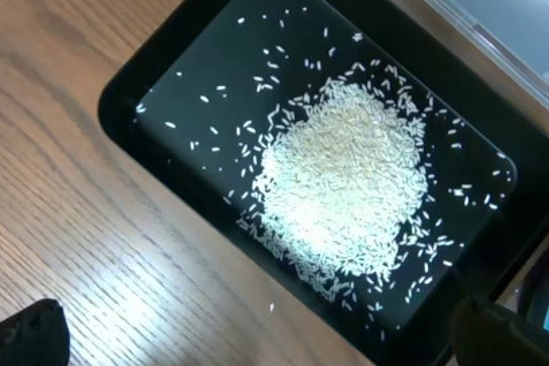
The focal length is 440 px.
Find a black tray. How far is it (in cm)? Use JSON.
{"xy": [202, 53], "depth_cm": 31.4}
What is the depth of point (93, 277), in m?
0.303
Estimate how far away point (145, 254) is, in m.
0.306
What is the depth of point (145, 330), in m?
0.303
